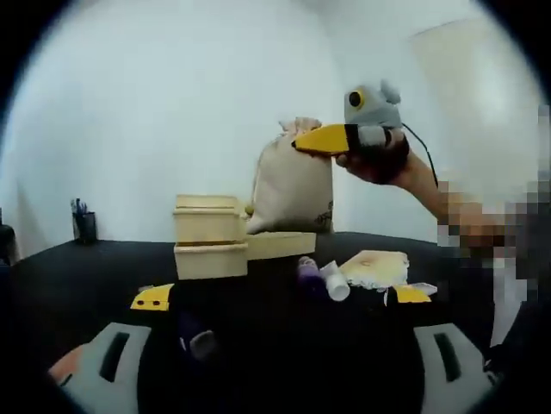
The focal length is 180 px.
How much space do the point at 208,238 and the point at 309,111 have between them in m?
0.72

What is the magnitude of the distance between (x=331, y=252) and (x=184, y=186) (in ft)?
1.63

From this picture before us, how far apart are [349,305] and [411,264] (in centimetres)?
23.1

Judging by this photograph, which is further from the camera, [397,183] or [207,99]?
[207,99]

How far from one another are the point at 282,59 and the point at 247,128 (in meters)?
0.46

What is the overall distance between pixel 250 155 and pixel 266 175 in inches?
20.47

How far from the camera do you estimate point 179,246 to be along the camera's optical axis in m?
0.27

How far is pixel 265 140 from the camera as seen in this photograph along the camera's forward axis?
2.178ft

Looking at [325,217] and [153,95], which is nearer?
[325,217]

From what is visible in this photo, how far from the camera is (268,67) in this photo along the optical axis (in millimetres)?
658

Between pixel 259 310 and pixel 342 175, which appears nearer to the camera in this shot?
pixel 259 310

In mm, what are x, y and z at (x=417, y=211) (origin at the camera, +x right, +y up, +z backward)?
(503, -17, -527)

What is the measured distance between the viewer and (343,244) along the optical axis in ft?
1.84

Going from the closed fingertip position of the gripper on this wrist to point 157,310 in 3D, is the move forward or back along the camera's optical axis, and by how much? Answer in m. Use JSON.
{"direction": "back", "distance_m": 0.061}

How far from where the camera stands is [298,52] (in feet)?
2.38

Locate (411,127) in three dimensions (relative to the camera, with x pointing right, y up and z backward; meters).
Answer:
(0.502, 0.303, -0.511)

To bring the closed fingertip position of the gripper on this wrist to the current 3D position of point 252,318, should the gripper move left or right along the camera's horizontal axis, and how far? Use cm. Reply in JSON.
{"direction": "left", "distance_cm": 2.7}

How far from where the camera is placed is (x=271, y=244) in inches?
16.61

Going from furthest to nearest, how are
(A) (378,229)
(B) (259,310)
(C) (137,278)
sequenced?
(A) (378,229), (C) (137,278), (B) (259,310)

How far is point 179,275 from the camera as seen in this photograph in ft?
0.83

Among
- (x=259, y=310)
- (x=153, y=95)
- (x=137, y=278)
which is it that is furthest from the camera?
(x=153, y=95)

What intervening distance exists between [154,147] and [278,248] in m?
0.52

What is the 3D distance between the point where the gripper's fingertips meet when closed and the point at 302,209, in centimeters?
6.0

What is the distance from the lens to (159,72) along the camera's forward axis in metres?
0.45

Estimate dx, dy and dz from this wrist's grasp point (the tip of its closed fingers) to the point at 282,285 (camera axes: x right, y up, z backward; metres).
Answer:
(0.008, -0.073, -0.144)

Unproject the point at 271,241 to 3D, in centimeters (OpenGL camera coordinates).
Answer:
(-1.8, -8.1, -42.1)

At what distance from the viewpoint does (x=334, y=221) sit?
32.61 inches
